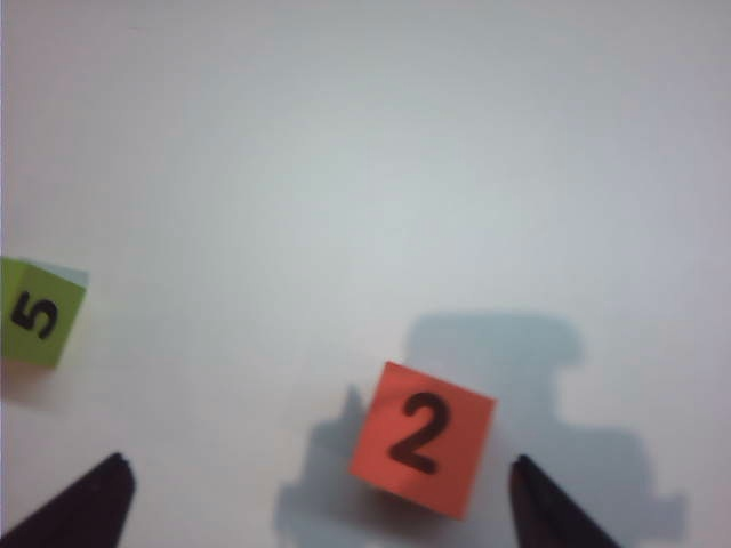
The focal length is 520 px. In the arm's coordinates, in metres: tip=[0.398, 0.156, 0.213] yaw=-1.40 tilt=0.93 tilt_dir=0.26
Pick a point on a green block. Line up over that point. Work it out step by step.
Green block: at (40, 312)
Where the gripper would land: (386, 476)
Error right in the image ≈ -0.197 m
Error up in the image ≈ 0.080 m
Image right, in the arm's axes = (cos(yaw), sin(yaw)) = (cos(-1.40), sin(-1.40)) = (0.170, -0.985)
Image up, in the arm's axes = (-sin(yaw), cos(yaw)) = (0.985, 0.170)
Move = error right × image right + error up × image up = -0.197 × (0.170, -0.985) + 0.080 × (0.985, 0.170) = (0.045, 0.208) m
Target = tip + move = (0.398, 0.156) + (0.045, 0.208) = (0.443, 0.364) m
Length of the move = √(0.045² + 0.208²) = 0.213 m
Lined up before the move (within 0.02 m)? 0.213 ≥ 0.02, so no
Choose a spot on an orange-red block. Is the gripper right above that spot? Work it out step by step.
Orange-red block: at (423, 436)
Where the gripper would land: (386, 476)
Error right in the image ≈ 0.016 m
Error up in the image ≈ 0.016 m
Image right, in the arm's axes = (cos(yaw), sin(yaw)) = (cos(-1.40), sin(-1.40)) = (0.170, -0.985)
Image up, in the arm's axes = (-sin(yaw), cos(yaw)) = (0.985, 0.170)
Move = error right × image right + error up × image up = 0.016 × (0.170, -0.985) + 0.016 × (0.985, 0.170) = (0.018, -0.013) m
Target = tip + move = (0.398, 0.156) + (0.018, -0.013) = (0.416, 0.143) m
Length of the move = √(0.018² + (-0.013)²) = 0.022 m
Lined up (within 0.02 m)? 0.022 ≥ 0.02, so no
